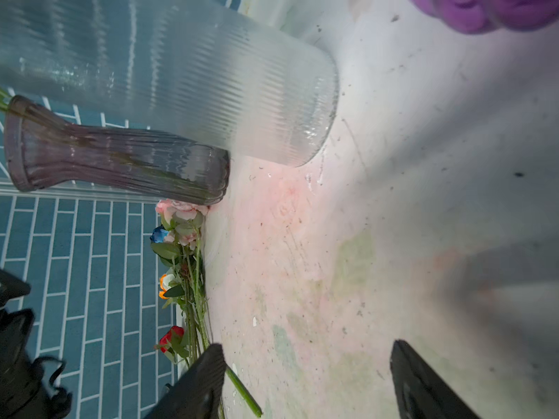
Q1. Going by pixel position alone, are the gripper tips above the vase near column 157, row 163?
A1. no

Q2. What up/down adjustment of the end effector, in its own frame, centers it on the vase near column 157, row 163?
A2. up: 0.3 cm

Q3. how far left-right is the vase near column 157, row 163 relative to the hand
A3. left: 20.0 cm

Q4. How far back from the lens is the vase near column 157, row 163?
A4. 32.5 cm

